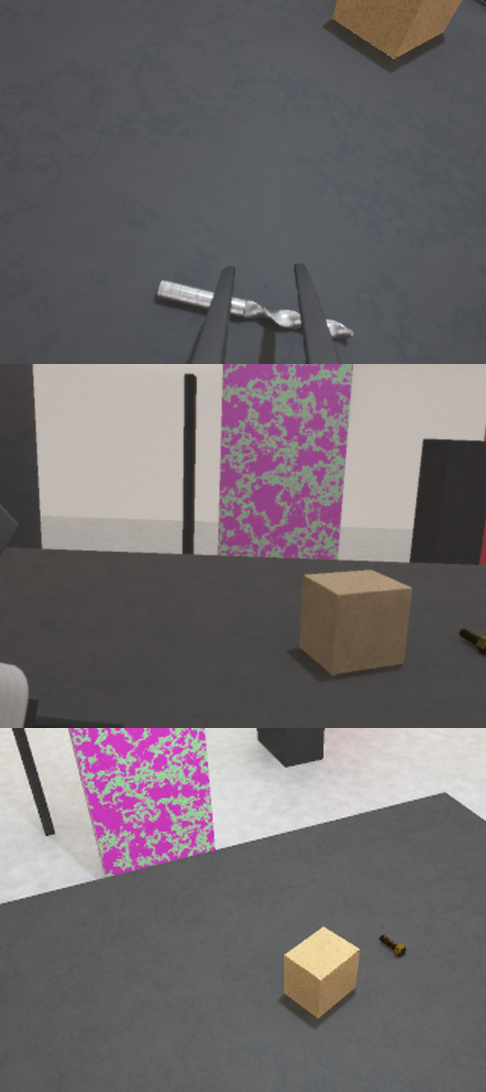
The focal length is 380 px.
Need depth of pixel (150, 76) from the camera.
The scene depth at pixel (150, 76) is 25.3cm.
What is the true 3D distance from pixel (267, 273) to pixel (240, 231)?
The real-world distance between pixel (267, 273) and pixel (240, 231) is approximately 2.4cm.
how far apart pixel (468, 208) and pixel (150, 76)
Straight-line distance, pixel (468, 208) to pixel (150, 76): 21.7cm.
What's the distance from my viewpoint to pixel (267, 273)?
The depth of pixel (267, 273) is 18.0cm.
